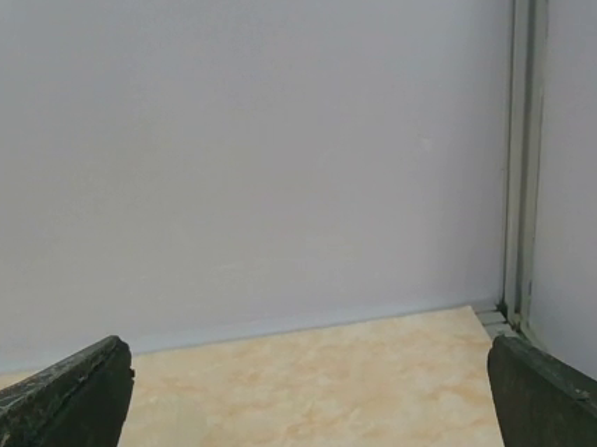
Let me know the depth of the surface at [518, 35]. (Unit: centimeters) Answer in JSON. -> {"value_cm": 66.8}
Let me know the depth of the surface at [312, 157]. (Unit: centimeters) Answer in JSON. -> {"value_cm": 71.5}
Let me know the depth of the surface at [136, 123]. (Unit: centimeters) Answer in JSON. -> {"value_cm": 68.7}
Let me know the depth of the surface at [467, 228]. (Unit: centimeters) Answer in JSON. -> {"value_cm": 76.3}
